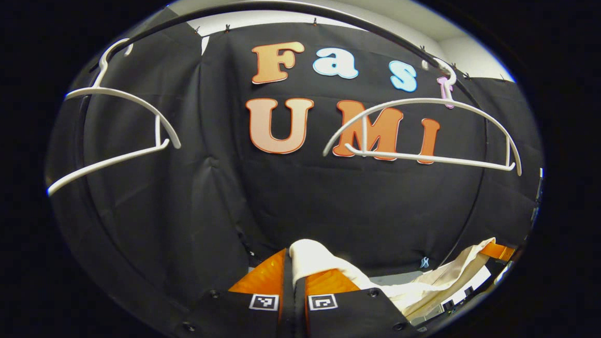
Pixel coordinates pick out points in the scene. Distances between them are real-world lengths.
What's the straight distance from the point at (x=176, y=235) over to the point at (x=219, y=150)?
54.1 cm
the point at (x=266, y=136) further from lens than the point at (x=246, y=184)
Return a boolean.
False
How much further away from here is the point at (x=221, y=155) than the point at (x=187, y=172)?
18.0 cm
